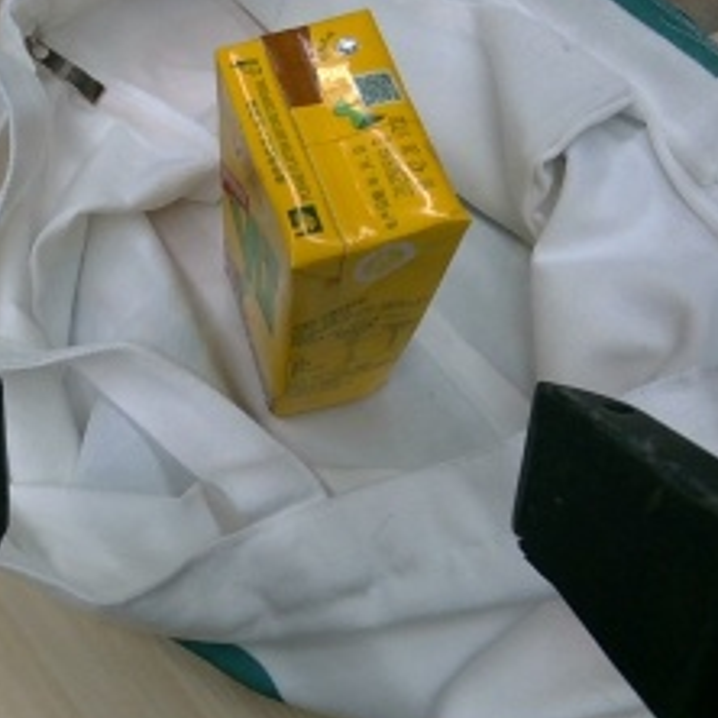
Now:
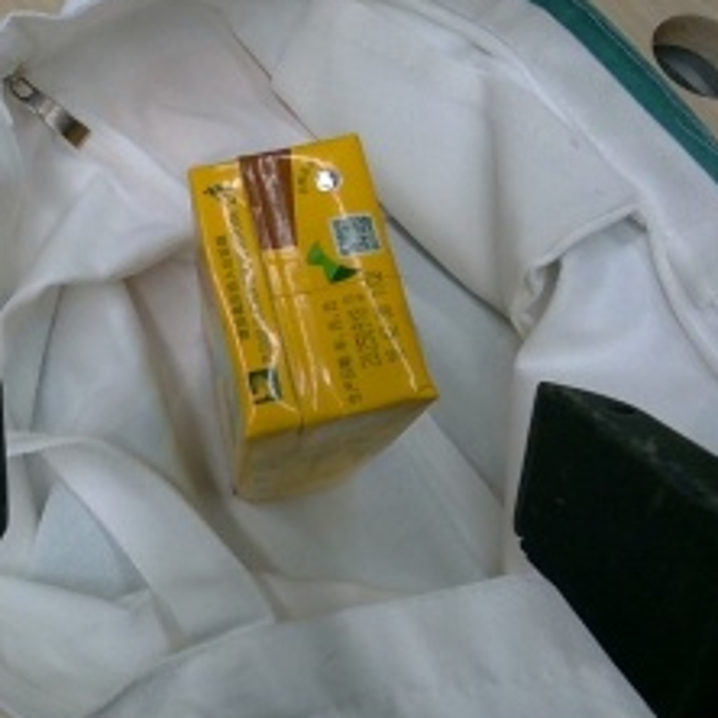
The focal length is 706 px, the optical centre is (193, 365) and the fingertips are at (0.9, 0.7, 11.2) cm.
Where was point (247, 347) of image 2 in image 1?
[284, 190]
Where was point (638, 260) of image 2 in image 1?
[639, 152]
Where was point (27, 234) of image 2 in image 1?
[52, 181]
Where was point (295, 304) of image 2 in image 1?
[326, 150]
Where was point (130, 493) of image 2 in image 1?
[172, 396]
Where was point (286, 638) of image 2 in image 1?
[339, 511]
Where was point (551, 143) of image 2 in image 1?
[544, 53]
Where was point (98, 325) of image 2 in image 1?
[127, 253]
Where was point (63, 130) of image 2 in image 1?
[80, 88]
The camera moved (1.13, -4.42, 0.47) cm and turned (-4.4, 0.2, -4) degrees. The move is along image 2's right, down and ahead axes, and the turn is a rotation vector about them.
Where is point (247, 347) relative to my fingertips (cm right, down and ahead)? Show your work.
Match in image 1: (284, 190)
Lens distortion: small
Without the rotation = (284, 190) rotated by (4.4, -0.2, 4) degrees = (298, 138)
Disparity in y = 138 - 347 = -209 px
Pixels from centre = 138 - 365 = -227 px
Depth = (focal length * move down - pixels from centre * move ahead) / disparity = (706 * (-4.42) - (-227) * 0.47) / (-209) = (-3120.52 - (-106.69)) / (-209) = -3013.83 / (-209) = 14.4 cm
Right of the camera = (x - centre x) * depth / focal length = (247 - 193) * 14.4 / 706 = 1.1 cm
Down from the camera = (y - centre y) * depth / focal length = (347 - 365) * 14.4 / 706 = -0.4 cm
Offset = (right, down, depth) - fingertips = (1.1, -0.4, 14.4) - (0.9, 0.7, 11.2) = (0.2, -1.1, 3.2) cm
Between the fingers? no
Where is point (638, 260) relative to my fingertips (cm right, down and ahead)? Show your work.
Match in image 1: (639, 152)
Lens distortion: small
Without the rotation = (639, 152) rotated by (4.4, -0.2, 4) degrees = (663, 125)
Disparity in y = 125 - 260 = -135 px
Pixels from centre = 125 - 365 = -240 px
Depth = (focal length * move down - pixels from centre * move ahead) / disparity = (706 * (-4.42) - (-240) * 0.47) / (-135) = (-3120.52 - (-112.8)) / (-135) = -3007.72 / (-135) = 22.3 cm
Right of the camera = (x - centre x) * depth / focal length = (638 - 193) * 22.3 / 706 = 14.1 cm
Down from the camera = (y - centre y) * depth / focal length = (260 - 365) * 22.3 / 706 = -3.3 cm
Offset = (right, down, depth) - fingertips = (14.1, -3.3, 22.3) - (0.9, 0.7, 11.2) = (13.2, -4.0, 11.1) cm
Between the fingers? no
